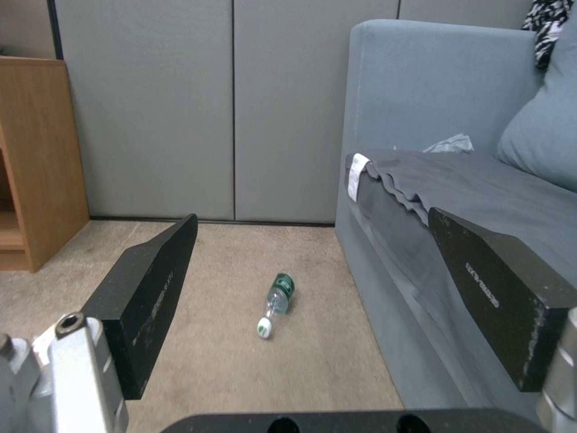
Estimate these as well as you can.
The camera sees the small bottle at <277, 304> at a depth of 0.74 m.
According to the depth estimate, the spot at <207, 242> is 1.01 m from the camera.
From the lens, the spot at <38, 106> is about 0.82 m away.
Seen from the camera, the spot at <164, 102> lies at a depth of 0.93 m.
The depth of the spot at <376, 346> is 0.70 m.
